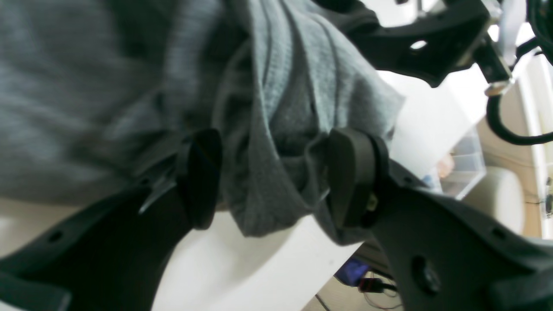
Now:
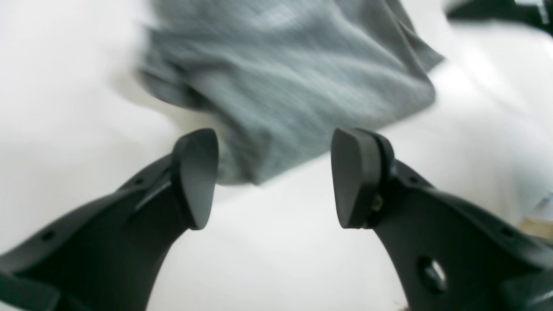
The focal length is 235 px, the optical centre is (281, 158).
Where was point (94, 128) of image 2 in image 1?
out of view
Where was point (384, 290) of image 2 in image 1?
[275, 300]
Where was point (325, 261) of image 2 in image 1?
[192, 278]
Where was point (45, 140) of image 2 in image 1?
out of view
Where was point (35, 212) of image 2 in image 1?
out of view
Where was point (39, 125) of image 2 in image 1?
out of view
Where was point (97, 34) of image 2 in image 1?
out of view
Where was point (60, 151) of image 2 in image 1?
out of view
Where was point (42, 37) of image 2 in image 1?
out of view
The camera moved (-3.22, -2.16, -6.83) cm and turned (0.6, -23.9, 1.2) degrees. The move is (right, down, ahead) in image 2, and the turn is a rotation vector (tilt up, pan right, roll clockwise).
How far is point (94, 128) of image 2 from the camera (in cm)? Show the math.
Match in image 1: out of view, so can't triangulate
Depth ≈ 21.0 cm
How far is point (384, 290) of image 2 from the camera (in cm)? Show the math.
Match in image 1: (275, 300)
Lens distortion: small
Without the rotation = (275, 300) rotated by (-0.6, 23.9, -1.2) degrees = (382, 315)
Disparity in y = 315 - 290 = 25 px
Pixels from centre = 315 - 158 = 157 px
Depth = (focal length · move down - pixels from centre · move ahead) / disparity = (235 · (-2.16) - 157 · (-6.83)) / 25 = (-507.6 - (-1072.31)) / 25 = 564.71 / 25 = 22.6 cm
